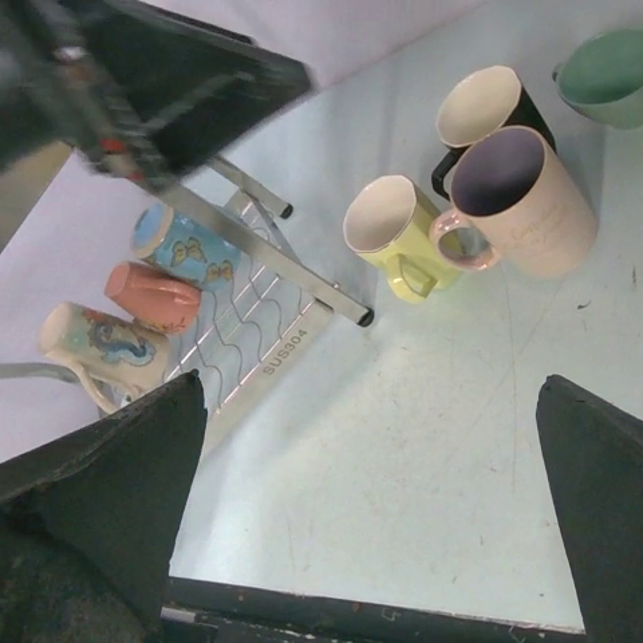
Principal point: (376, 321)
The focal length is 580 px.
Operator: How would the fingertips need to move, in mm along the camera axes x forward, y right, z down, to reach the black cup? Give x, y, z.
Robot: (374, 102, -215)
